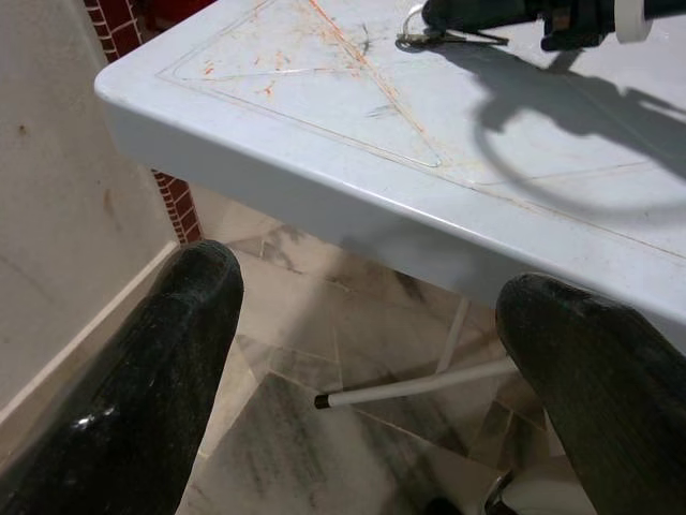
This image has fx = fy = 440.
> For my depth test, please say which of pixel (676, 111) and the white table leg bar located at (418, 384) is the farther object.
the white table leg bar located at (418, 384)
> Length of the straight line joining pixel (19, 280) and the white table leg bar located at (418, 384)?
27.8 inches
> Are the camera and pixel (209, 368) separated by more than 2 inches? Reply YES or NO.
YES
